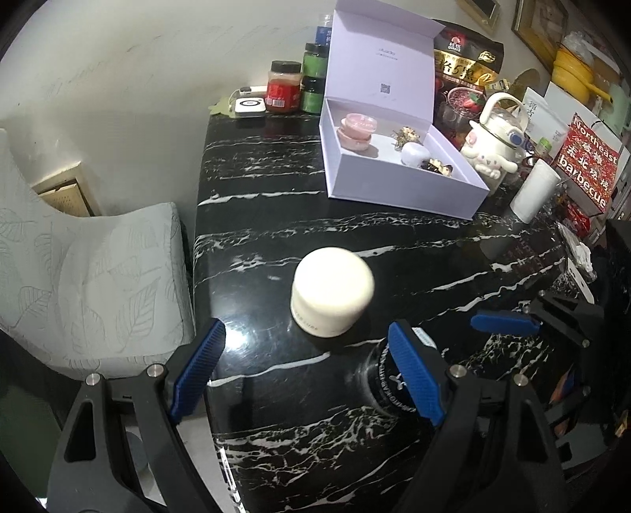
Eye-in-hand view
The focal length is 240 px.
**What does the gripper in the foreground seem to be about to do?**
Pick up the cream container

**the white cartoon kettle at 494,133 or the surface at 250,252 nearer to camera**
the surface at 250,252

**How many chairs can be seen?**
One

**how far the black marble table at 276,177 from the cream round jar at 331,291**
195 mm

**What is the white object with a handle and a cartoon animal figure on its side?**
It looks like a white cartoon-style kettle or teapot.

